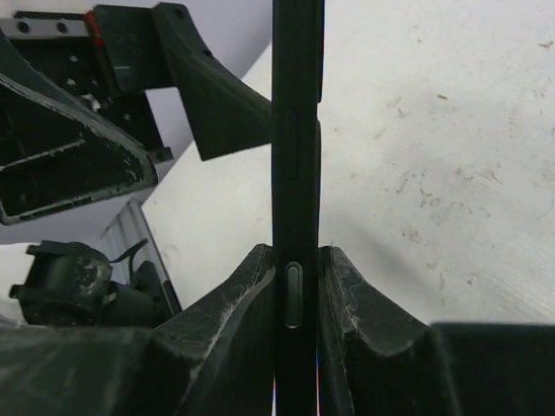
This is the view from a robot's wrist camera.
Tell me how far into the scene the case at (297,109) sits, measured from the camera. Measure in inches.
The camera is 4.4 inches from the case at (297,109).
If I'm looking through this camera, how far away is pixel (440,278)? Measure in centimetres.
I'd estimate 31.3 centimetres.
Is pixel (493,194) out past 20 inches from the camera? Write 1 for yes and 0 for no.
0
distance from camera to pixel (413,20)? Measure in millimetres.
Around 482 millimetres.
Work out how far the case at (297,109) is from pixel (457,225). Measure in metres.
My estimate is 0.252 metres.
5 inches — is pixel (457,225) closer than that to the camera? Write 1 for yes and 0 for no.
0
